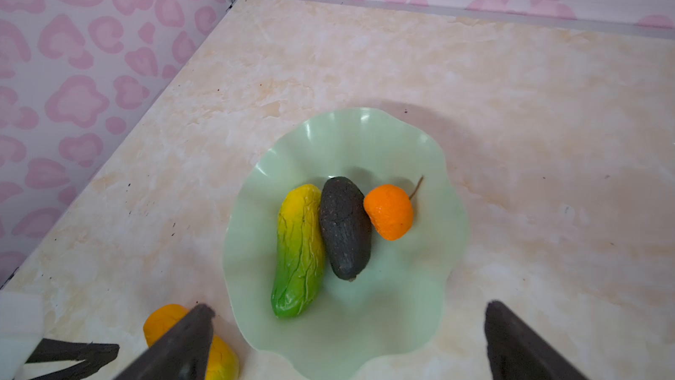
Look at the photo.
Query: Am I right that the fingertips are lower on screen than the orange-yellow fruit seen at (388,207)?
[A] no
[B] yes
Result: B
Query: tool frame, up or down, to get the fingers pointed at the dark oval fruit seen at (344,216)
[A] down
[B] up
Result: A
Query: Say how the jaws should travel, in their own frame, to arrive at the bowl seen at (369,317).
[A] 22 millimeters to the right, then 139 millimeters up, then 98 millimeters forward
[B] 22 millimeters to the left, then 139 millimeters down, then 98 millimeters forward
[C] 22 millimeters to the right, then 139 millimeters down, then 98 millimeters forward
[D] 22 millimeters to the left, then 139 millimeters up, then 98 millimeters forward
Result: C
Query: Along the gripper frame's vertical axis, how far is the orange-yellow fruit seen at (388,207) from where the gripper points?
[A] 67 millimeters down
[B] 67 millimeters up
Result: A
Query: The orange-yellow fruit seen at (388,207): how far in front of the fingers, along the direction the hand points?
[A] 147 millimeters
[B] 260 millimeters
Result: A
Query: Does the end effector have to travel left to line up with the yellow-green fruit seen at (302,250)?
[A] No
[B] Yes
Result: B
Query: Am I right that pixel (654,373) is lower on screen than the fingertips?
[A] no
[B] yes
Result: B
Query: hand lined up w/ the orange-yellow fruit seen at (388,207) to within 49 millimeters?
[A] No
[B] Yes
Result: A
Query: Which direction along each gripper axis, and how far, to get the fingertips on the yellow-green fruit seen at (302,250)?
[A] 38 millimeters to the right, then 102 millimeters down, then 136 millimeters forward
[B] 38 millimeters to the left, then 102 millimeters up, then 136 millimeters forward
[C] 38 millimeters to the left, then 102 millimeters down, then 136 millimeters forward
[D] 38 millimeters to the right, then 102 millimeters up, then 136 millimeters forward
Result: C
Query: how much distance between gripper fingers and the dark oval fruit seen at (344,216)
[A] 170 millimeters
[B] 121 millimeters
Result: A
